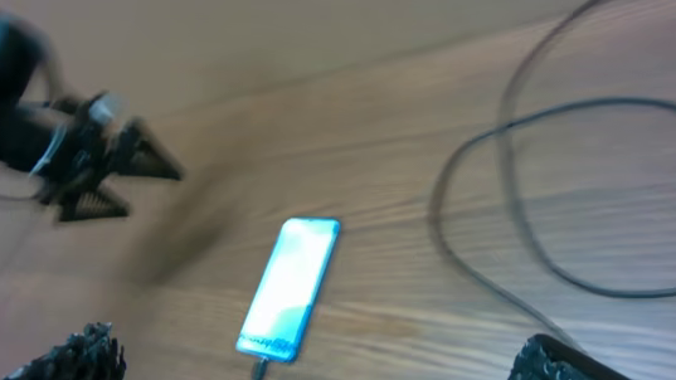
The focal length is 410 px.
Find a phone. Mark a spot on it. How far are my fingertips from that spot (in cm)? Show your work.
Where the fingertips would meet: pixel (326, 354), depth ≈ 9.5 cm
Phone: pixel (278, 313), depth ≈ 42.1 cm
Forward = object depth − fingertip depth = 42.1 − 9.5 = 32.6 cm
Right of the fingertips ≈ -5.0 cm
Down from the fingertips ≈ 7.8 cm
Straight-line distance = √(forward² + right² + down²) = √(32.6² + (-5.0)² + 7.8²) = 33.9 cm
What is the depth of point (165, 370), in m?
0.460
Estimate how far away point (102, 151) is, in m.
0.395
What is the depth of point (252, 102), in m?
0.715
